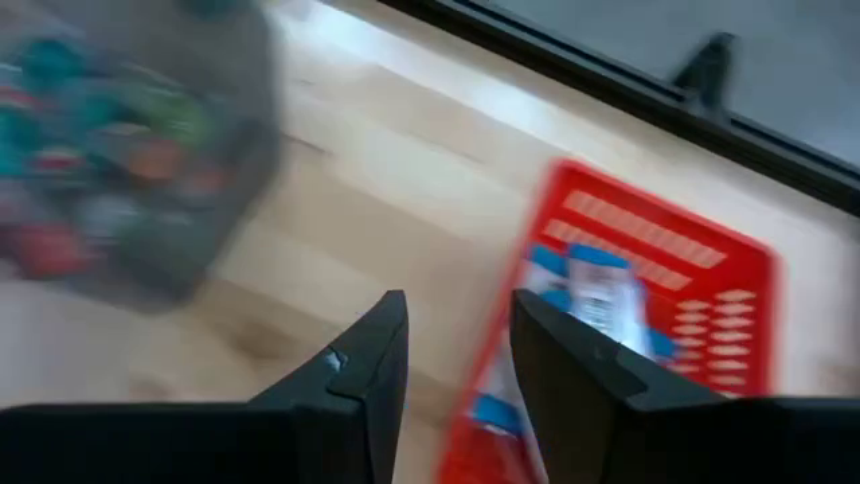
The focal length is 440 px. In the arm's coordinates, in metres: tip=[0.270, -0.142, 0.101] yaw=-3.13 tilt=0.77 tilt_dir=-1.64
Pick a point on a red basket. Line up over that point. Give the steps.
Red basket: pixel (703, 266)
Spot straight below the gripper: (430, 367)
Offset right in the image ≈ 0.135 m
Offset up in the image ≈ 0.046 m
Image right, in the arm's axes = (cos(yaw), sin(yaw)) = (cos(-3.13), sin(-3.13)) = (-1.000, -0.012)
Image up, in the arm's axes = (-sin(yaw), cos(yaw)) = (0.012, -1.000)
Move = offset right × image right + offset up × image up = 0.135 × (-1.000, -0.012) + 0.046 × (0.012, -1.000) = (-0.134, -0.048) m
Goal = tip + move = (0.270, -0.142) + (-0.134, -0.048) = (0.136, -0.190) m
Distance to move = √((-0.134)² + (-0.048)²) = 0.142 m
Lined up before the move (within 0.02 m)? 0.142 ≥ 0.02, so no
